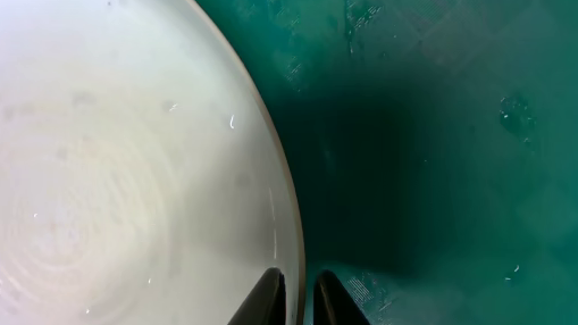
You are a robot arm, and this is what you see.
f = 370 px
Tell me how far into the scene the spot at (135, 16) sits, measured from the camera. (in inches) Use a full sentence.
In camera coordinates, the spot at (135, 16) has a depth of 4.1 in.
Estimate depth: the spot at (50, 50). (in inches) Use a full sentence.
From where the picture was taken, the spot at (50, 50) is about 4.4 in away.
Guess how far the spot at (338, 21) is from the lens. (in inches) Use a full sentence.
The range from the camera to the spot at (338, 21) is 3.9 in.
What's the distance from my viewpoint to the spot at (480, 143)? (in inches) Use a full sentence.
The z-distance from the camera to the spot at (480, 143) is 3.8 in.
